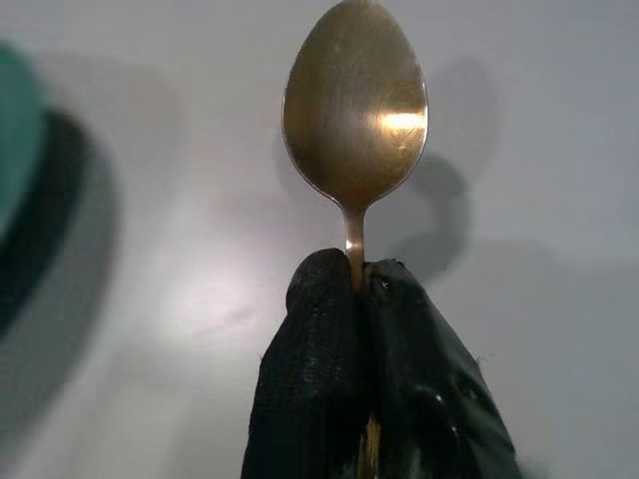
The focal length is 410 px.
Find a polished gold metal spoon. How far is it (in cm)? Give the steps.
Location: (356, 111)
Opposite edges: (282, 110), (413, 168)
Size in pixels = sqrt((413 - 282)^2 + (168 - 110)^2) = 143 px
Real size ≈ 4.1 cm
Distance from the camera = focal length * real size / size in pixels = 410 * 4.1 / 143 = 11.8 cm
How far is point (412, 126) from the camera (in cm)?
11.3
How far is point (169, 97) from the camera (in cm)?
19.7
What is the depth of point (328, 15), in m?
0.11
